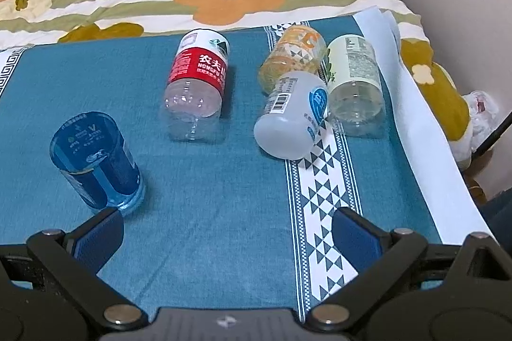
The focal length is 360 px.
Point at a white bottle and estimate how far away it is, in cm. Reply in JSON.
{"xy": [286, 128], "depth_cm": 31.7}
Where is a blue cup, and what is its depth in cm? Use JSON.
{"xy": [89, 151], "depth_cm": 31.7}
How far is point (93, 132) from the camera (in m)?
0.31
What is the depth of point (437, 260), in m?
0.08
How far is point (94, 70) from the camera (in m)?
0.46
